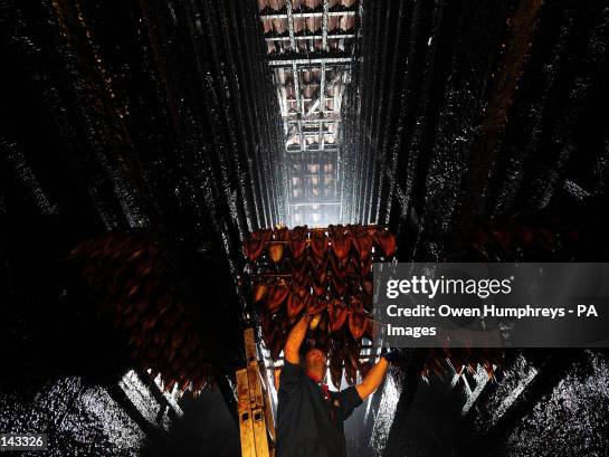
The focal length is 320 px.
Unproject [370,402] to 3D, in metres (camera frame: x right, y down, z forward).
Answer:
(1.46, 3.86, 7.04)

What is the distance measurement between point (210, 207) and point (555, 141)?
3.08 m

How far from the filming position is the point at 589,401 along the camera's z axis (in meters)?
2.73

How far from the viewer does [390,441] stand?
17.2 feet

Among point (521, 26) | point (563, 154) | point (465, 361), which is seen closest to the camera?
point (521, 26)

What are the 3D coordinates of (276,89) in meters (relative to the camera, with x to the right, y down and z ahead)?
(-0.88, -4.39, 10.17)

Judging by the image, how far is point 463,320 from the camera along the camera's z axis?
10.0 ft

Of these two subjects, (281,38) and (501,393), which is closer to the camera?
(501,393)

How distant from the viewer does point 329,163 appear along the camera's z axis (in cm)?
1729

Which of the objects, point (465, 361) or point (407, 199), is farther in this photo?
point (407, 199)

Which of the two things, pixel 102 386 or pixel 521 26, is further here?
pixel 102 386

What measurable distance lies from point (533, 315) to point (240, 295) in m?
3.03

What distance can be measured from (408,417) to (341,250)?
4551mm

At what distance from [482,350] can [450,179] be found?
6.62 feet

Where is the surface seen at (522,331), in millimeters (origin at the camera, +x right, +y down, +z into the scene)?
(2240, 1057, 3234)

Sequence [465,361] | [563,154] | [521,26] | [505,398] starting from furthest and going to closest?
[505,398], [465,361], [563,154], [521,26]

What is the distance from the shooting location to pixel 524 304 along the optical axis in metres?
3.04

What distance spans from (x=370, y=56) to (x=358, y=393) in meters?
6.18

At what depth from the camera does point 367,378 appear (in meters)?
3.95

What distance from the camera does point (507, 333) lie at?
137 inches

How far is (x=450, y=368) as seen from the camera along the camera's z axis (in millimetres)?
5264

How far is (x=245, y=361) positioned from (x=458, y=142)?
3004 mm

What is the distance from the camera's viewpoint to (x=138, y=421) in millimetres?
4606
